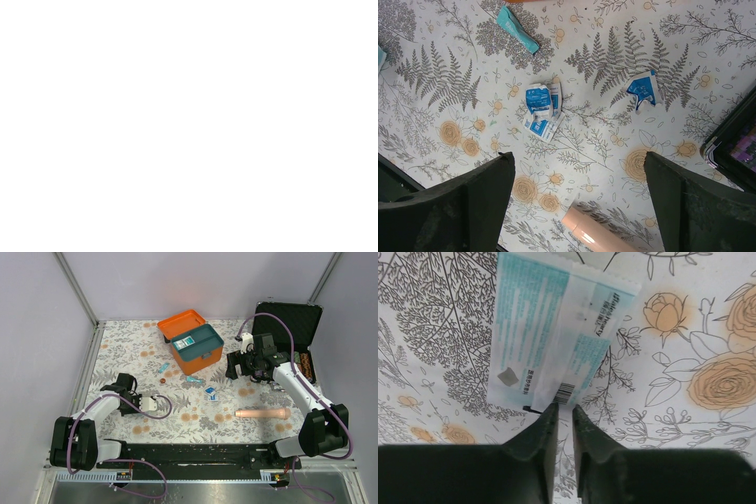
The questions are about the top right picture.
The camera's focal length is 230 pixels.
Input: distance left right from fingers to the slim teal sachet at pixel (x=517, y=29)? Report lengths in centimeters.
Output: 8.1 to the left
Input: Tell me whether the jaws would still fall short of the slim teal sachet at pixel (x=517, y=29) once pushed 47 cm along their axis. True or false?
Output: False.
